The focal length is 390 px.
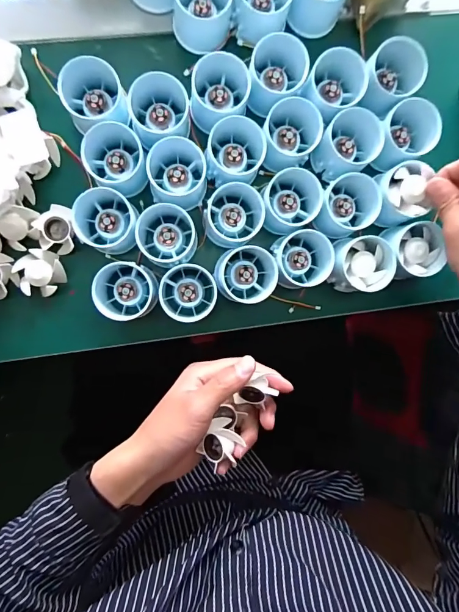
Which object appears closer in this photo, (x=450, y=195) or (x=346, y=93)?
(x=450, y=195)

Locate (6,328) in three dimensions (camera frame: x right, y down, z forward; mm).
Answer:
(-219, 22, 385)

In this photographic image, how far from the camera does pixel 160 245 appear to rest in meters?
0.375

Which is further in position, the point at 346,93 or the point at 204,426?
the point at 346,93

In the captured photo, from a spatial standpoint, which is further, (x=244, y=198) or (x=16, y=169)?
(x=244, y=198)

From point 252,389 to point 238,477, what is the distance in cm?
21.3

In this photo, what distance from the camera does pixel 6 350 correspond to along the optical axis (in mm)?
388

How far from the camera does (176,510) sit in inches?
18.07

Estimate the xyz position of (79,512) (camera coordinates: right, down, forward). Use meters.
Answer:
(-0.128, 0.175, 0.334)

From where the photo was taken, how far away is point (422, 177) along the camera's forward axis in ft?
1.175

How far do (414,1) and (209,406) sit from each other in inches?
18.04

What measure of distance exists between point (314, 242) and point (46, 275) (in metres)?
0.262

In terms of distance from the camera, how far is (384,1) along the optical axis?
0.359m

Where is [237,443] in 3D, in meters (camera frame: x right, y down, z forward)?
(0.007, 0.120, 0.345)

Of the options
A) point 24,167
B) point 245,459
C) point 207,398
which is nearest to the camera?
point 207,398

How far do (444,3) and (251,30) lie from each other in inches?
7.95

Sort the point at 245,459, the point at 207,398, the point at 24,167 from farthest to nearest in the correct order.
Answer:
the point at 245,459
the point at 24,167
the point at 207,398

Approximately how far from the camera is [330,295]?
0.410 m

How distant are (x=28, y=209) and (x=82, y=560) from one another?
12.55 inches

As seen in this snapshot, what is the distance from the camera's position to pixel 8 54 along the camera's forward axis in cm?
34.4

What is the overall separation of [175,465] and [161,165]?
0.276 meters

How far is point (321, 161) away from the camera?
1.264 ft

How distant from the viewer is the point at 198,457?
36.6cm
